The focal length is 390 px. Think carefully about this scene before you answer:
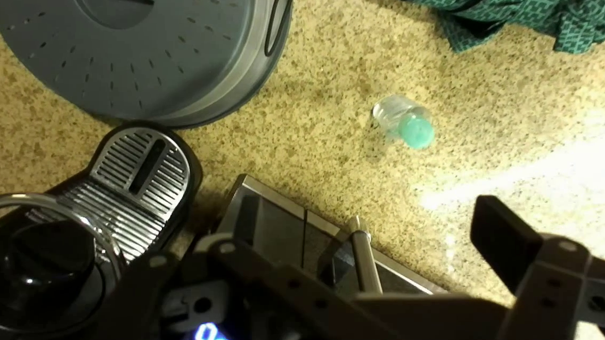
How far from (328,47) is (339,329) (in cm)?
34.5

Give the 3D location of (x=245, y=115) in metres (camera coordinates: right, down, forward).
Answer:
(-0.060, -0.057, 0.410)

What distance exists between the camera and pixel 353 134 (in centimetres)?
41.3

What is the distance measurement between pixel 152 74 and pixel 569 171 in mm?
426

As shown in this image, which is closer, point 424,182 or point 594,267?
point 594,267

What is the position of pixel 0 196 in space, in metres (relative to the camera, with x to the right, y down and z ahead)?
(-0.186, 0.016, 0.239)

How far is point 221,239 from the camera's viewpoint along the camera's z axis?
11.7cm

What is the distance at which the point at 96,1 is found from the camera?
304 mm

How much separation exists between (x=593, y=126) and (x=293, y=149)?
1.011 ft

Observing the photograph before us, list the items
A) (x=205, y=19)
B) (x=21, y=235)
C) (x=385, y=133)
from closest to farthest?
(x=21, y=235), (x=205, y=19), (x=385, y=133)

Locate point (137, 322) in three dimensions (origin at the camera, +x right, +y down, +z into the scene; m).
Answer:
(-0.036, 0.033, 0.085)

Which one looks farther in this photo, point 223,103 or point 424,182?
point 424,182

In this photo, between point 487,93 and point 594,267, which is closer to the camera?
point 594,267

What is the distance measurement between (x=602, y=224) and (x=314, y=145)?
332mm

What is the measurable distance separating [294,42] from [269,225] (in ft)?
0.595

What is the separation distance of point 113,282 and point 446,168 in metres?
0.333

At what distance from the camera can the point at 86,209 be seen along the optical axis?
13.58 inches

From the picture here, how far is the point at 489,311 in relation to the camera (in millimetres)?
94

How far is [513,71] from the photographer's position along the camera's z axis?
38.8 centimetres

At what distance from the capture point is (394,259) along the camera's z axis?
46.0cm

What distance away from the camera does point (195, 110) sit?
358 mm

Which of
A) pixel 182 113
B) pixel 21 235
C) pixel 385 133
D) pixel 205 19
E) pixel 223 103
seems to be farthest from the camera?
pixel 385 133

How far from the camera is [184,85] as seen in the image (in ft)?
1.049
